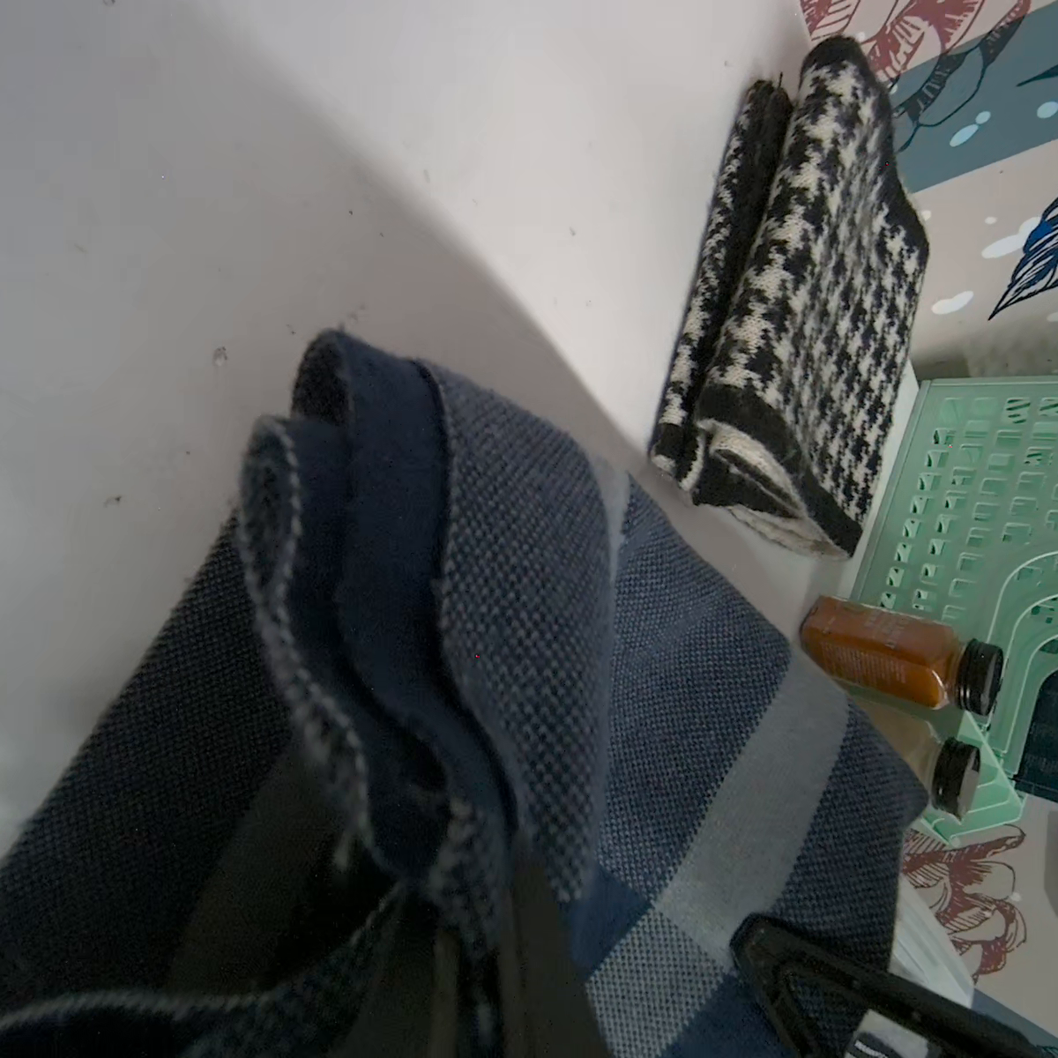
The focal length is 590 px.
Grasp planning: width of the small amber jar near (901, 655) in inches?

2.0

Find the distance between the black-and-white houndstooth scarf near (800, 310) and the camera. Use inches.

11.0

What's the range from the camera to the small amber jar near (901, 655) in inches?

15.1

